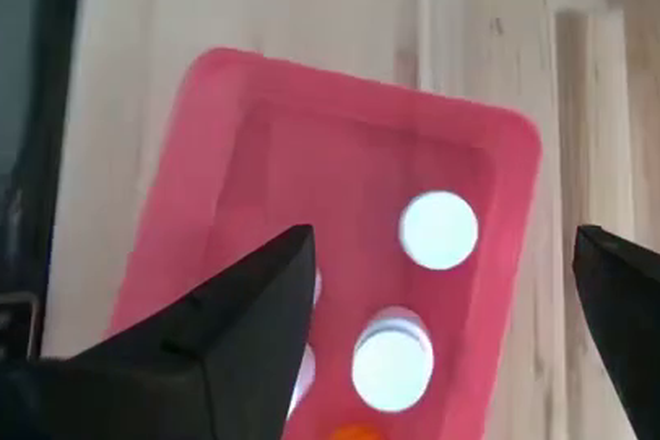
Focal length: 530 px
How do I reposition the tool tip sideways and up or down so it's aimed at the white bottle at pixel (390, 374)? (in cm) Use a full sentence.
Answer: The in-plane displacement between the gripper axis and the white bottle at pixel (390, 374) amounts to 2 cm left and 12 cm down.
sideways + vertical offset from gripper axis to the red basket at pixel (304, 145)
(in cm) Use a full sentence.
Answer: Aligning the claw with the red basket at pixel (304, 145) in the tool frame takes 7 cm left and 5 cm down.
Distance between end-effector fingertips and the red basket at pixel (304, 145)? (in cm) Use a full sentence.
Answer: Measured at the fingertips, my distance to the red basket at pixel (304, 145) is 23 cm.
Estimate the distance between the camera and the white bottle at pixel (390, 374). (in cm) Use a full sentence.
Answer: Along the camera's viewing axis, the white bottle at pixel (390, 374) is 24 cm out.
